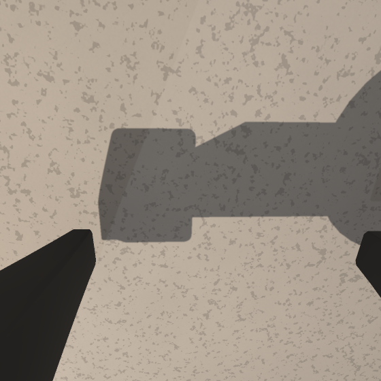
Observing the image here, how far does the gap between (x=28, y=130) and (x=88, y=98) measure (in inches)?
1.01

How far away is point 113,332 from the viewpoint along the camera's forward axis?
0.452ft

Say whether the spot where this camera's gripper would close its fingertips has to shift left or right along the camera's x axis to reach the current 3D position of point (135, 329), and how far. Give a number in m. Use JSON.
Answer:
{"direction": "left", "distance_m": 0.043}

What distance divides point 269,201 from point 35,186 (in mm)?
95

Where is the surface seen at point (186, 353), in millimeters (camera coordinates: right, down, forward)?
(-2, 87, 146)

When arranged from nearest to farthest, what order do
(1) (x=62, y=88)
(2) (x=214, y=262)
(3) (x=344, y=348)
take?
(1) (x=62, y=88) < (2) (x=214, y=262) < (3) (x=344, y=348)

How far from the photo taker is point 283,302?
13.6 cm

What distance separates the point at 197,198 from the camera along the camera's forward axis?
113mm

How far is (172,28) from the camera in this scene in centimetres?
9.0

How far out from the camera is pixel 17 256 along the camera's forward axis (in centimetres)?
11.9

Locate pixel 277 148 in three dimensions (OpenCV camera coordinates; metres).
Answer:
(0.034, -0.016, 0.107)

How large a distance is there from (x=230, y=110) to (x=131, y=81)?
3.7cm

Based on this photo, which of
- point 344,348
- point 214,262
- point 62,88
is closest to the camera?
point 62,88

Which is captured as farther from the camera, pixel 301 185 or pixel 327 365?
pixel 327 365

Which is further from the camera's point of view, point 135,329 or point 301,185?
point 135,329

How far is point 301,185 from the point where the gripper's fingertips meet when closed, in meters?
0.040

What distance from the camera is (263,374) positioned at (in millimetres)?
155

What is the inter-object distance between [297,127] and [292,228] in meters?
0.044

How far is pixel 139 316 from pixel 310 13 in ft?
0.472

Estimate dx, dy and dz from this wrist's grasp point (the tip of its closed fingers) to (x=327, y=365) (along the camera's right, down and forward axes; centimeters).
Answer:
(6.3, 7.8, 5.0)

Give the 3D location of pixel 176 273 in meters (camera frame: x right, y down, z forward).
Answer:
(-0.006, 0.038, 0.126)

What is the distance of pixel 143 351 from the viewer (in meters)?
0.144

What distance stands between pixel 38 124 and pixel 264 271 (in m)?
0.113

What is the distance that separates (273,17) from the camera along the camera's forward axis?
9.0 centimetres

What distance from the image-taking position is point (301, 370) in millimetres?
155

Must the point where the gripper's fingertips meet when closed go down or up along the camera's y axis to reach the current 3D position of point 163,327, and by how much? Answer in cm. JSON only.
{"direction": "down", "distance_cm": 4.8}
